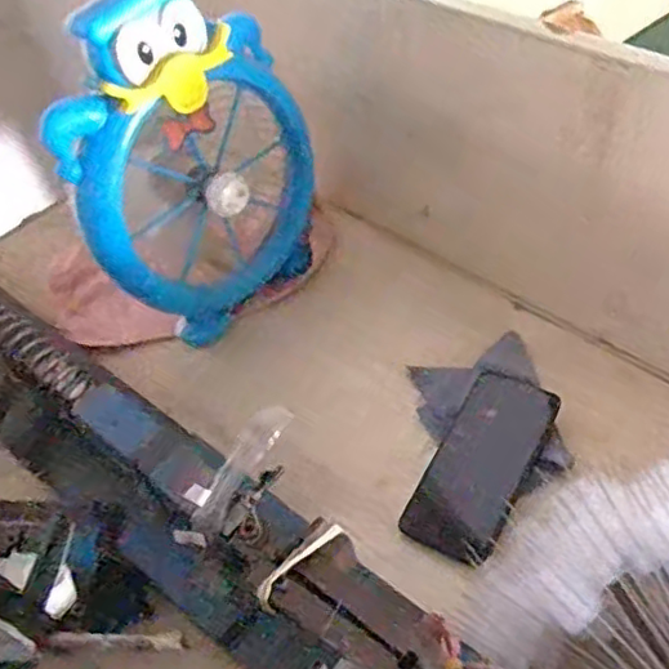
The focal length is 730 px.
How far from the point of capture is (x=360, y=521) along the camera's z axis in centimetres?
57.8

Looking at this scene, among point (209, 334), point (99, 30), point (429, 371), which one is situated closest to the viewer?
point (99, 30)

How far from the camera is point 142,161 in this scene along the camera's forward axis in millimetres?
665

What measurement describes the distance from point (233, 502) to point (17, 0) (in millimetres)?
1055

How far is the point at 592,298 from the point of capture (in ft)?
2.101

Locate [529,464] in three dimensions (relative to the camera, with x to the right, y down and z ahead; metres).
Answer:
(0.161, 0.108, 0.570)

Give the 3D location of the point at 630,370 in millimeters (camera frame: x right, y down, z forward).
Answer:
(272, 34, 628)

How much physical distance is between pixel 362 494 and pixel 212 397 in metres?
0.198

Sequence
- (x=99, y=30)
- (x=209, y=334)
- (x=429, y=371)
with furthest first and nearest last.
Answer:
1. (x=209, y=334)
2. (x=429, y=371)
3. (x=99, y=30)

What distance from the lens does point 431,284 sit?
0.752 metres

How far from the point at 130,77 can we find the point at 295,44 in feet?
0.614

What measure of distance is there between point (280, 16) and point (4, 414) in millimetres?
420

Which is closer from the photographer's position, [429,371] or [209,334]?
[429,371]

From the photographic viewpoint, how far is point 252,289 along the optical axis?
76.2 cm

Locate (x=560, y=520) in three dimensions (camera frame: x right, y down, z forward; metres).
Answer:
(0.146, 0.120, 0.443)

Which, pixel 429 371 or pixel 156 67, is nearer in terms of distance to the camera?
pixel 156 67

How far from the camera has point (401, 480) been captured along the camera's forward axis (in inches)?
23.76

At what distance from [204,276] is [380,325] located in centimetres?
17.5

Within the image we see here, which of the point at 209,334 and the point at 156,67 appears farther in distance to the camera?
the point at 209,334

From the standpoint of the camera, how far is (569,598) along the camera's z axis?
0.431 m

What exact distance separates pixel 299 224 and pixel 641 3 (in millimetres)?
2204

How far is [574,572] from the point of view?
429 millimetres

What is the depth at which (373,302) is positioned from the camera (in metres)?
0.755
